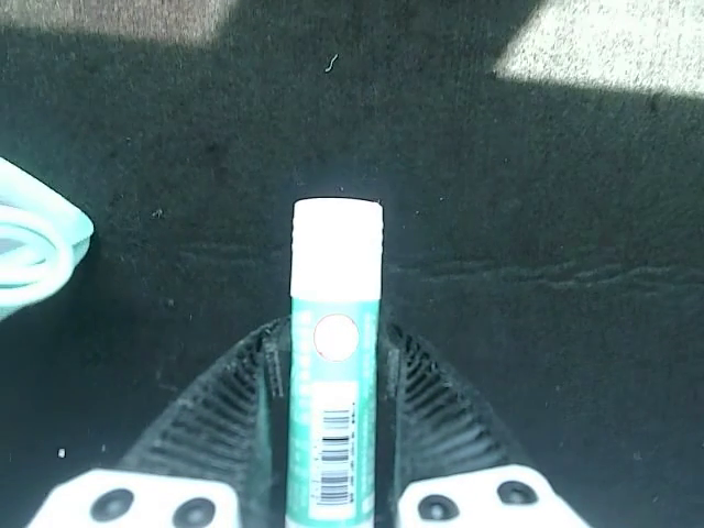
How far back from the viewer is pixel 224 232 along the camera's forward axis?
0.876 feet

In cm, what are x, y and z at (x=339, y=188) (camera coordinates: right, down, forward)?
(-1.3, -4.0, 26.0)

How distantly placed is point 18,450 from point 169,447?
26.7cm

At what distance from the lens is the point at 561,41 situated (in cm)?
24.7

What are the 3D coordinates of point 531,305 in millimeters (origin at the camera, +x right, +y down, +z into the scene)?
(89, 22, 263)

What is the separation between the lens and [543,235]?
0.26m

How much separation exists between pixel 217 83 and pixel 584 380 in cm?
25.0

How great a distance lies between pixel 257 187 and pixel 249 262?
4.0 centimetres

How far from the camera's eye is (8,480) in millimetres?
288

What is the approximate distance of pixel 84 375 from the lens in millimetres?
276

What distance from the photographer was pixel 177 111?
0.856 feet

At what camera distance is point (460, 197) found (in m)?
0.26

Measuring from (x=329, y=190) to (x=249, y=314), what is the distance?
0.08 metres

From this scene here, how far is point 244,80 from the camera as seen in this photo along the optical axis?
0.26 metres
